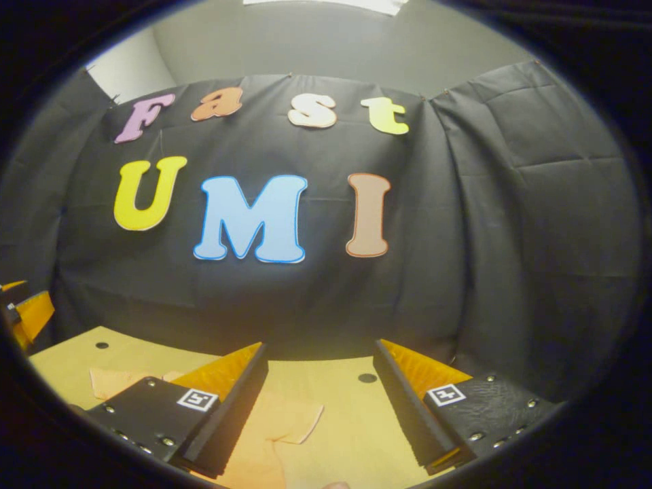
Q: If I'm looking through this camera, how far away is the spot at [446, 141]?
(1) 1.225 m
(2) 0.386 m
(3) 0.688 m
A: (3)
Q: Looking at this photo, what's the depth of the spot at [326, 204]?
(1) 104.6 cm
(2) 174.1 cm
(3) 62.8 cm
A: (3)
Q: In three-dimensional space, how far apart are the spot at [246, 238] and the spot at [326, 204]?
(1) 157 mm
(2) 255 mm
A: (2)
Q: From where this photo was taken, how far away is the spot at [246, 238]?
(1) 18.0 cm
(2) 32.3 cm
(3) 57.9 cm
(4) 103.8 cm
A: (3)
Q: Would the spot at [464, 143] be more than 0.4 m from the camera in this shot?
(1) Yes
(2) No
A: (1)
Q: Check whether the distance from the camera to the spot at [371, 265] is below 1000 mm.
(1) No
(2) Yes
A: (2)
